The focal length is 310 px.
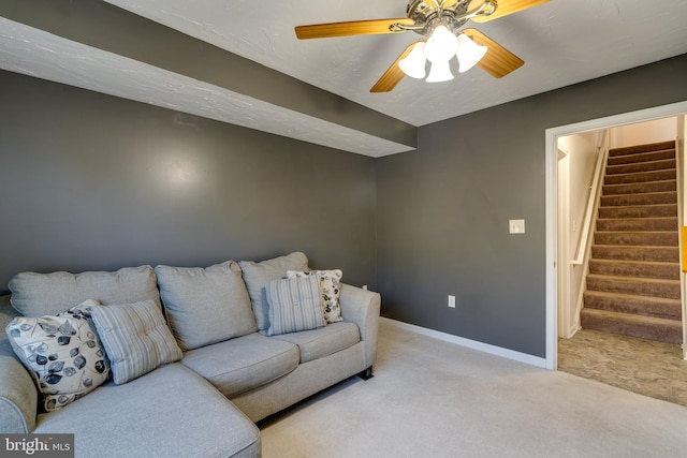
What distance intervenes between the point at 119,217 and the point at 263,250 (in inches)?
44.5

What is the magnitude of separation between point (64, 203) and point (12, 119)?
518 mm

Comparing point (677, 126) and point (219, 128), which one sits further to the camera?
point (677, 126)

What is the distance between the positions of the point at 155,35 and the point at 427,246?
9.52 ft

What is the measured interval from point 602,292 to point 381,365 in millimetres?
3170

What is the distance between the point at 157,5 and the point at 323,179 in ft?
6.65

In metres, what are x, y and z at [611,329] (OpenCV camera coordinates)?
(3.01, 1.13, 3.43)

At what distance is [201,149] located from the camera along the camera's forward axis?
96.6 inches

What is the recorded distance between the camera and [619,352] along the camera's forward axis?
290 centimetres

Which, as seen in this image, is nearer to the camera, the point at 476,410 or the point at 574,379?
the point at 476,410

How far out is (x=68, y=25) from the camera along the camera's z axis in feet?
4.71

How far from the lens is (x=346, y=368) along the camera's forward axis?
87.7 inches

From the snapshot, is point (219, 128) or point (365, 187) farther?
point (365, 187)

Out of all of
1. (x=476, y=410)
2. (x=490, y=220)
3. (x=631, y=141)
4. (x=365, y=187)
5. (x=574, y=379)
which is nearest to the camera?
(x=476, y=410)

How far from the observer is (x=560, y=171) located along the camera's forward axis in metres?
3.38

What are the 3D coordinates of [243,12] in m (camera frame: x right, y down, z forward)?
(-0.53, -1.13, 1.60)

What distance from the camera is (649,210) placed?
417cm

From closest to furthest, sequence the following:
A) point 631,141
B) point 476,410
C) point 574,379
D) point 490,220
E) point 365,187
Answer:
point 476,410, point 574,379, point 490,220, point 365,187, point 631,141

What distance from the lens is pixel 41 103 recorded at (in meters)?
1.83

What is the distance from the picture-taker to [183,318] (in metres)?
1.92

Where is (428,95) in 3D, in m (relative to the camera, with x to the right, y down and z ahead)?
(0.72, -1.13, 2.59)

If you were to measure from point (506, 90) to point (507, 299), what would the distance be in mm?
1828

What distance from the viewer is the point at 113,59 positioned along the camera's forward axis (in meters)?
1.62
